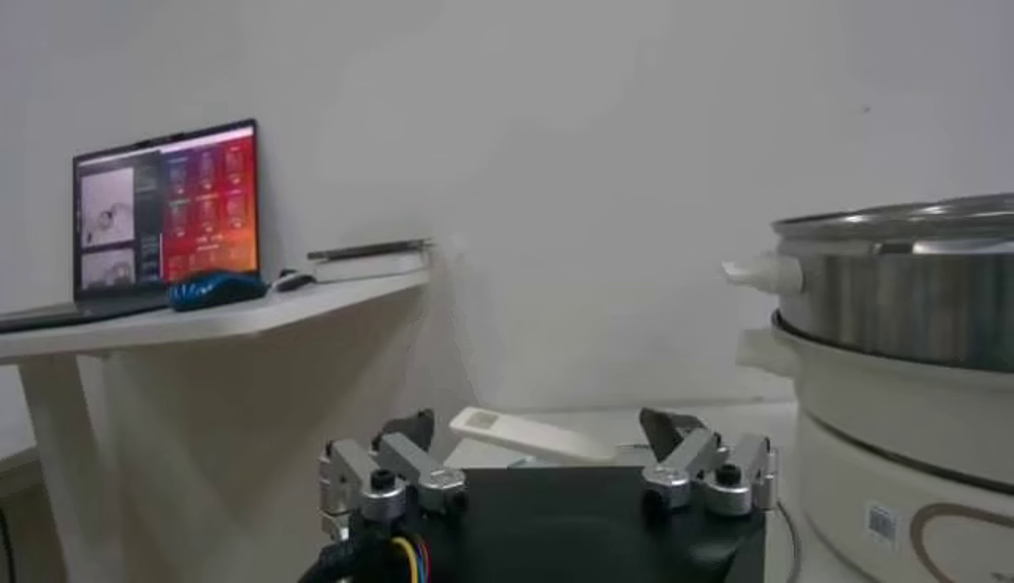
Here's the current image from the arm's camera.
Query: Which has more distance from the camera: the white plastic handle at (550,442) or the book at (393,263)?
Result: Looking at the book at (393,263) and the white plastic handle at (550,442), the one further back is the book.
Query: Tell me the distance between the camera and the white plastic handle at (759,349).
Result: The range from the camera to the white plastic handle at (759,349) is 37.4 centimetres.
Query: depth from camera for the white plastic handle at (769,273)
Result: The range from the camera to the white plastic handle at (769,273) is 34.5 centimetres.
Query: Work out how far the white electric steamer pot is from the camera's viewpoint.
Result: Along the camera's viewing axis, the white electric steamer pot is 27.1 centimetres out.
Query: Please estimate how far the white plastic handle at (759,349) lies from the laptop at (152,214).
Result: Going straight from the white plastic handle at (759,349) to the laptop at (152,214) covers 93.4 centimetres.
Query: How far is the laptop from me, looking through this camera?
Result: The depth of the laptop is 86.3 centimetres.
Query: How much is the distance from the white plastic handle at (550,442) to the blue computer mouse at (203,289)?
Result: The blue computer mouse at (203,289) lies at a distance from the white plastic handle at (550,442) of about 37.1 centimetres.
